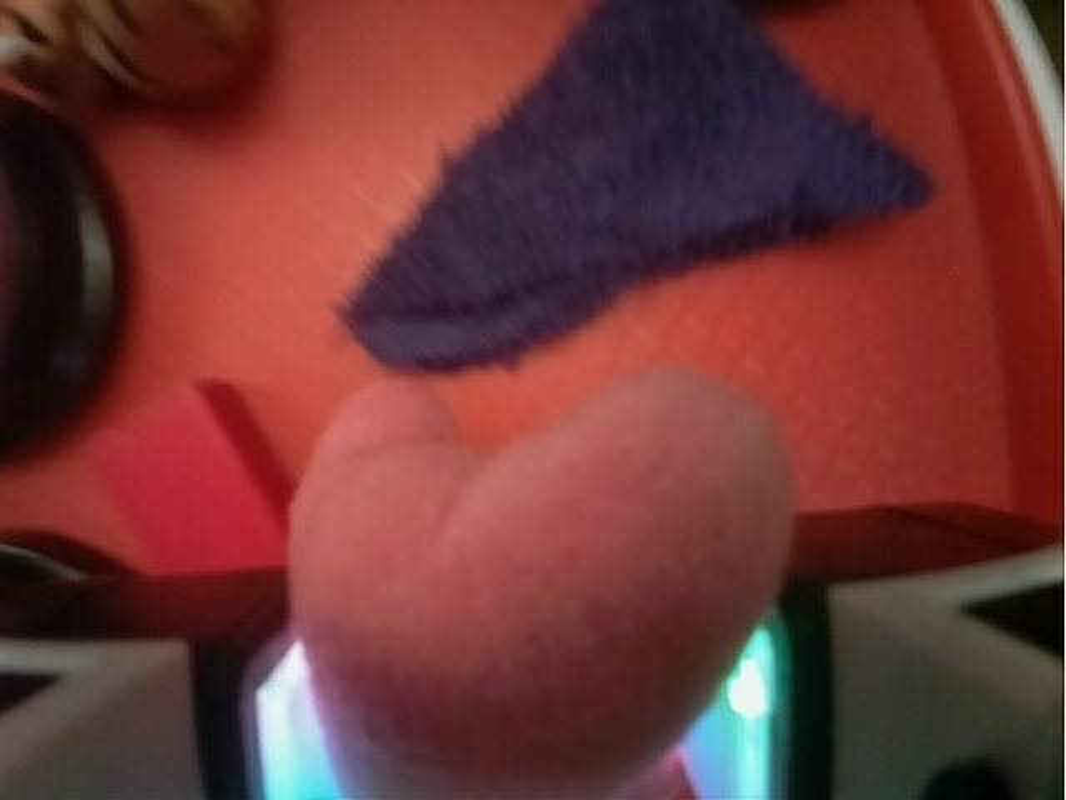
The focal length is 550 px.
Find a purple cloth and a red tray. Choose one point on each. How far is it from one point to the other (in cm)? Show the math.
Purple cloth: at (668, 149), depth ~ 10.1 cm
Red tray: at (901, 340), depth ~ 12.5 cm
Gap across the image ~ 7.1 cm
Depth gap = 12.5 - 10.1 = 2.4 cm
Total distance = sqrt(gap across the image**2 + depth gap**2) = sqrt(7.1**2 + 2.4**2) = 7.5 cm
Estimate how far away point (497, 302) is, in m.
0.104
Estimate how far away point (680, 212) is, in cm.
10.1
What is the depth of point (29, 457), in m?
0.120
